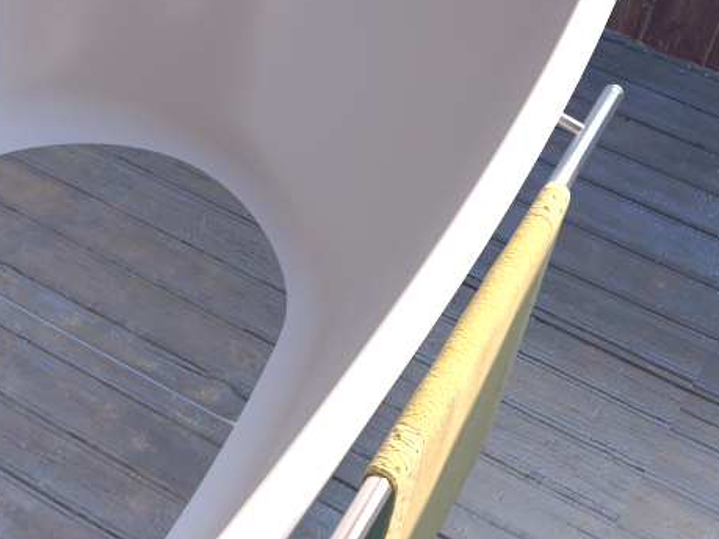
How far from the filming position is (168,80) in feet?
6.75

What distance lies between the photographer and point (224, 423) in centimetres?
170

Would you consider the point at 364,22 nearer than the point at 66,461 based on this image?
No

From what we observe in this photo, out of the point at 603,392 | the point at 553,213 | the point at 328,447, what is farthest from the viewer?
the point at 603,392

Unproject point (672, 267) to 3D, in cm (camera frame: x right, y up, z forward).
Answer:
(44, 0, 201)

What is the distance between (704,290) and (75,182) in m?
0.89

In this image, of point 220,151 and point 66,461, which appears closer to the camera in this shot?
point 66,461

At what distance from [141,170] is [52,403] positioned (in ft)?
1.48

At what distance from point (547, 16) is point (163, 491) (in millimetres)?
684

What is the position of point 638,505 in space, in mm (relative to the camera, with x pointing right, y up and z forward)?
(332, -284, 1705)

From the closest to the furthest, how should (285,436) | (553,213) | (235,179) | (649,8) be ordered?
(553,213) < (285,436) < (235,179) < (649,8)

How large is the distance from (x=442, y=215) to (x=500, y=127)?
19 centimetres

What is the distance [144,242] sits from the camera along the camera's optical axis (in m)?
1.90

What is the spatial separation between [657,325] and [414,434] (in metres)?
0.98

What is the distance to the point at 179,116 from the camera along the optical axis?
2.05 m

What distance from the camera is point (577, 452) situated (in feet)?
5.74

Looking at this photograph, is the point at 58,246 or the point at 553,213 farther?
the point at 58,246

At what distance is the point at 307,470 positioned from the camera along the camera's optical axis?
2.81 ft

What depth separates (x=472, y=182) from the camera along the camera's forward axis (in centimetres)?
123

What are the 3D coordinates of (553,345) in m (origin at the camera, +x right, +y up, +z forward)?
(0.25, -0.10, 1.87)

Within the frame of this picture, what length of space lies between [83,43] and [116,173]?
0.69 ft

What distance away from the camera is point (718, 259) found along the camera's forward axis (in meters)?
2.03

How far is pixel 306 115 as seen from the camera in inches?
78.3
